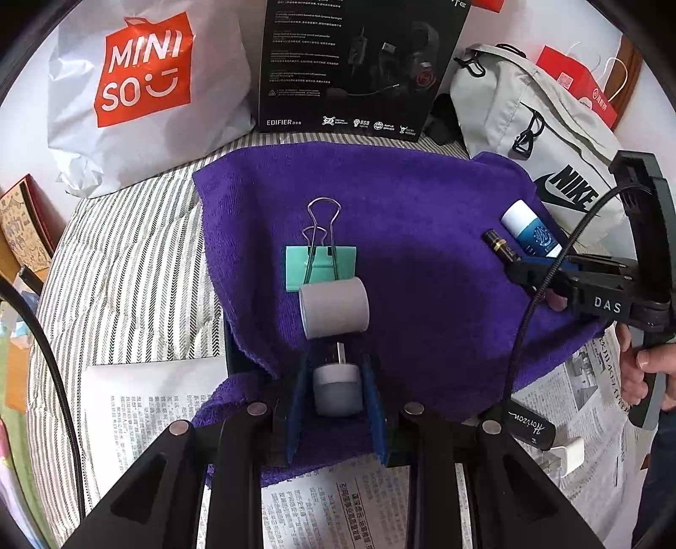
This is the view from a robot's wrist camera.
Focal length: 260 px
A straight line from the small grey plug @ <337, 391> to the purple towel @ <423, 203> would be 18 cm long.
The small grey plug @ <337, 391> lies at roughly 11 cm from the camera.
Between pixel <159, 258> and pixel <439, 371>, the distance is 20 cm.
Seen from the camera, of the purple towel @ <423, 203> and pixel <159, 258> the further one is the purple towel @ <423, 203>.
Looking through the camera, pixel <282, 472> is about 9 cm away.
